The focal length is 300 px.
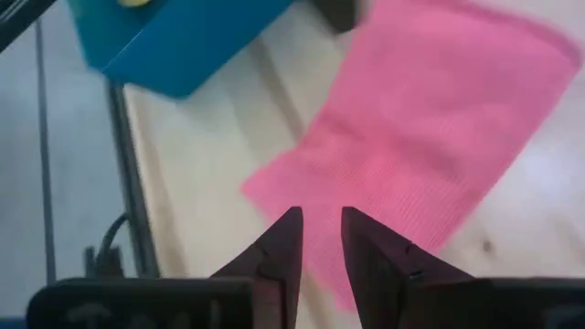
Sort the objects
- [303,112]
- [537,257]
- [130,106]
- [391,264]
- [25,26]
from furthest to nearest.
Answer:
[25,26]
[130,106]
[303,112]
[537,257]
[391,264]

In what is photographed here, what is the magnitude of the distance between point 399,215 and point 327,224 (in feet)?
0.114

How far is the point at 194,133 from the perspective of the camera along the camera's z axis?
234 millimetres

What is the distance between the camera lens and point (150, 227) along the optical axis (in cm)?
23.0

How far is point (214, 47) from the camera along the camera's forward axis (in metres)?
0.219

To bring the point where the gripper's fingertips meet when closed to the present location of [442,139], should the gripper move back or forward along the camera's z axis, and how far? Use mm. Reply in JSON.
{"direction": "forward", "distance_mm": 19}

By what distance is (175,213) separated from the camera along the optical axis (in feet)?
0.728

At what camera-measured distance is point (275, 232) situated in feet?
0.268

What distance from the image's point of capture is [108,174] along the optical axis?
26.3cm

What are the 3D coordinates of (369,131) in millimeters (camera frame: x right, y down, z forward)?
(38, -17, 148)

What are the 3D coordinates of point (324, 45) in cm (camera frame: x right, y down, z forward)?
(2.1, -8.4, 20.6)

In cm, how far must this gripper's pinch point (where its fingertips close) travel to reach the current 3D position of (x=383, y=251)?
4.0

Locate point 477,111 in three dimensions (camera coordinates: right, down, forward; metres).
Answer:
(0.079, -0.024, 0.128)

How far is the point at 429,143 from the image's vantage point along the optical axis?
0.131 m

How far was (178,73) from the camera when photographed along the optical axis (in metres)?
0.221

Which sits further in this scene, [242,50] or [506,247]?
[242,50]

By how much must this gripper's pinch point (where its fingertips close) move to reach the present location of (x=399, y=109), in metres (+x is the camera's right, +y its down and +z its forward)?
(0.040, -0.046, 0.033)

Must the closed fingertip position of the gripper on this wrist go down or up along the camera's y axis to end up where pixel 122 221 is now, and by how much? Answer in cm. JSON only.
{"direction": "down", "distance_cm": 2.6}

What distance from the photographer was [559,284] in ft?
0.116

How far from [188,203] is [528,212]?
0.205 meters

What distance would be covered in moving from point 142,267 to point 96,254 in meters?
0.033

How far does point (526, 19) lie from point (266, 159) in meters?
0.167

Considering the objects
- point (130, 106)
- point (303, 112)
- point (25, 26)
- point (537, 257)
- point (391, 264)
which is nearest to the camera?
point (391, 264)

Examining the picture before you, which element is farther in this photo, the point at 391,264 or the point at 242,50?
the point at 242,50

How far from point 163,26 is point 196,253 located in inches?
5.90

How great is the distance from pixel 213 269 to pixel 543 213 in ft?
0.612
